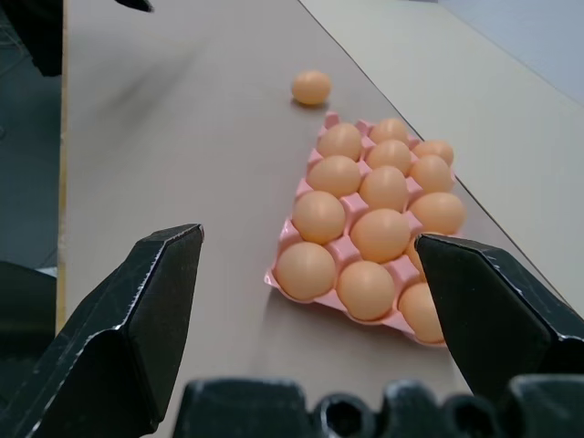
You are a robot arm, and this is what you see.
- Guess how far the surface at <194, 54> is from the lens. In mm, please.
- 475 mm
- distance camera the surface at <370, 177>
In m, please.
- 0.304 m
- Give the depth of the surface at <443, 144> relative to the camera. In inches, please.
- 14.0 in
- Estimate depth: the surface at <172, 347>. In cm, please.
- 7.4 cm
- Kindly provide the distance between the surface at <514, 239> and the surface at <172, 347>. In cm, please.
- 36.2 cm
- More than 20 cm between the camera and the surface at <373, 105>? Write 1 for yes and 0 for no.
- 1
